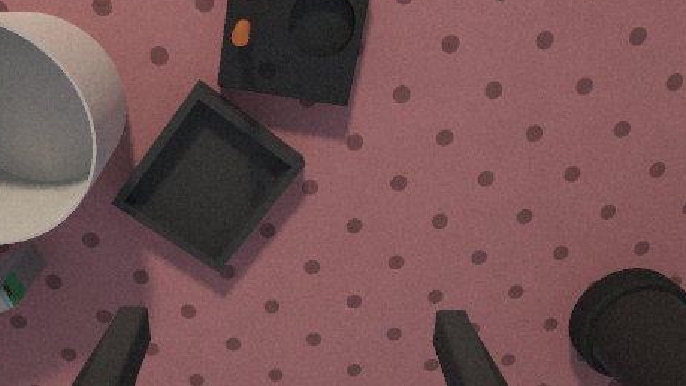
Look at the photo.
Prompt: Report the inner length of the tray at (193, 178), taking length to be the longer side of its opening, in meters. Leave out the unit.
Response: 0.09

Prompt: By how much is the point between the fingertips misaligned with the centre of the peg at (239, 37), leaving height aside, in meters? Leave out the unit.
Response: 0.04

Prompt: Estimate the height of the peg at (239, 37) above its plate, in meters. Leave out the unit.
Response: 0.06

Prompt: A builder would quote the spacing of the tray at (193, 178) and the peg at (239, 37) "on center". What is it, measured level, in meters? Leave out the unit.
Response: 0.10

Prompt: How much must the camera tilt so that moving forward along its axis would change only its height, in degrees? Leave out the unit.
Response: 22

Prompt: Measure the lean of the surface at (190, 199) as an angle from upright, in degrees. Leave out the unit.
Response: 90

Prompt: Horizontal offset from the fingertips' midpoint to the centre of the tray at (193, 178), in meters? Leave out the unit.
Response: 0.07

